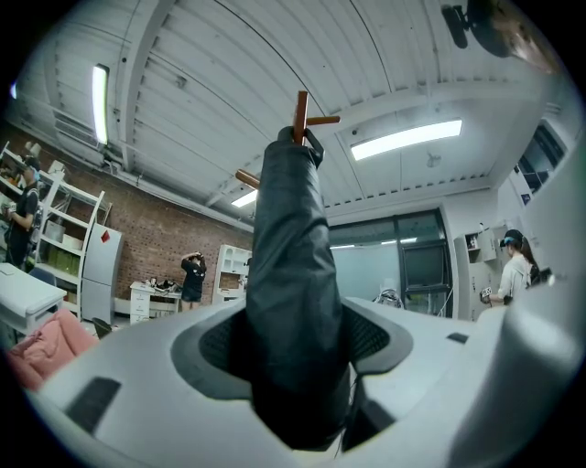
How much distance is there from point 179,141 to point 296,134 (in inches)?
88.06

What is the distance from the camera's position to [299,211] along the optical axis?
10.5cm

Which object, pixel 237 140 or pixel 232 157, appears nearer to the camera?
pixel 237 140

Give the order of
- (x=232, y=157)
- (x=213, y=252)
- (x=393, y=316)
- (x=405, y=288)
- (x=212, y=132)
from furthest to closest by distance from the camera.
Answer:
1. (x=213, y=252)
2. (x=405, y=288)
3. (x=232, y=157)
4. (x=212, y=132)
5. (x=393, y=316)

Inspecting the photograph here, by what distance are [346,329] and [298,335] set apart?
40 mm

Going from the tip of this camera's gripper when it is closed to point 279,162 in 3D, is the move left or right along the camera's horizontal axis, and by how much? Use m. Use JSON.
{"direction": "left", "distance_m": 0.020}

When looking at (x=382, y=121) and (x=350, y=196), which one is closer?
(x=382, y=121)

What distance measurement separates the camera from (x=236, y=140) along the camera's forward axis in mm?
1472

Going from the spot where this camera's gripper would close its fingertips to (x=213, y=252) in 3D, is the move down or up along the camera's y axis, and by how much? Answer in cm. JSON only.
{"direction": "down", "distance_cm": 38.6}

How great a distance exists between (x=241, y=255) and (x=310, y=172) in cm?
339.2

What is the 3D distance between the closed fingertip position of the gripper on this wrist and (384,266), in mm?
3012

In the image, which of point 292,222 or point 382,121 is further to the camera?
point 382,121

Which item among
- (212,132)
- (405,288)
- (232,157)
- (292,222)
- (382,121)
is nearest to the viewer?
(292,222)

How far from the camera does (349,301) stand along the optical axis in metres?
0.096

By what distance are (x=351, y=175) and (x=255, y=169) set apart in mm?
1449

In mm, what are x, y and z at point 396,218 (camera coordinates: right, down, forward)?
(2224, -313, 2521)

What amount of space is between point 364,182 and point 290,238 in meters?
2.491

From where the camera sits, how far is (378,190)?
7.354 feet

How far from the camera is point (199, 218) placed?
2.718m

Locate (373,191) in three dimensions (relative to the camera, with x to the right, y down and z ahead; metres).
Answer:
(1.498, -0.784, 2.292)

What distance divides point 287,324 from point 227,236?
3527 mm

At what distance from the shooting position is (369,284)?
2.467 meters

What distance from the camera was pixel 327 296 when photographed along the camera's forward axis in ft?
0.284

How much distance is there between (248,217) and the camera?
3.516 metres

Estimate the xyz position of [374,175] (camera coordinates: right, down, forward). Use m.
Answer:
(1.286, -0.926, 1.895)

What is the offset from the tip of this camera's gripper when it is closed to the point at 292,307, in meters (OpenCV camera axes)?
(-0.008, -0.007, -0.030)

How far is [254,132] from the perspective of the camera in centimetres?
137.1
